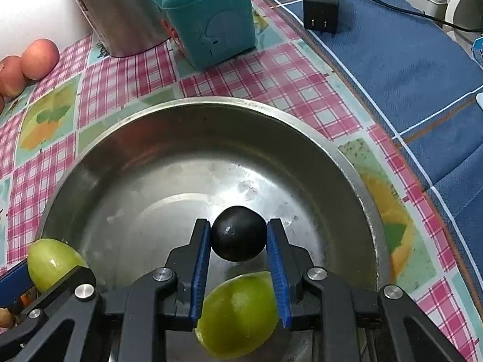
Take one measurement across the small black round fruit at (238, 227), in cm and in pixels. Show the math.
True span ≈ 2.8 cm
Opposite edges: (238, 205), (238, 262)
Span in pixels = 262 - 205 = 57 px
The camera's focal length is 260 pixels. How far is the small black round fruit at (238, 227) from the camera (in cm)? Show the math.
Depth = focal length · true span / span in pixels = 260 · 2.8 / 57 = 12.8 cm
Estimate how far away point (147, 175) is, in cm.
19.2
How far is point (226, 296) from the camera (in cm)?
11.2
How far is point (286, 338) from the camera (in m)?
0.121
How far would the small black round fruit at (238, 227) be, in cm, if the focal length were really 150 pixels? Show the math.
Depth = focal length · true span / span in pixels = 150 · 2.8 / 57 = 7.4 cm
